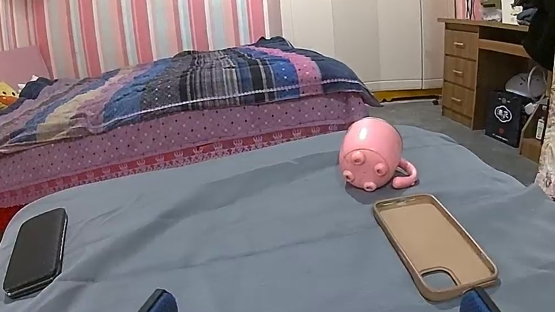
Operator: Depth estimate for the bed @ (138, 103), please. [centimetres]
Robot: approx. 113.4 centimetres
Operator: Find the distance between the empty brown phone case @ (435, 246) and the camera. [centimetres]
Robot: approx. 31.5 centimetres
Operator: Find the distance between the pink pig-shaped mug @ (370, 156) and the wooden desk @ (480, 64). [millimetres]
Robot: approx. 1987 millimetres
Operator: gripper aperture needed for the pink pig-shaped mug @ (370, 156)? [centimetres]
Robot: approx. 8.5 centimetres
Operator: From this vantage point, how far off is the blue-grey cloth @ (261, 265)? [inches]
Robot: approx. 12.1 inches
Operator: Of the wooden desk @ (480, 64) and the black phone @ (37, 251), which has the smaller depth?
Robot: the black phone
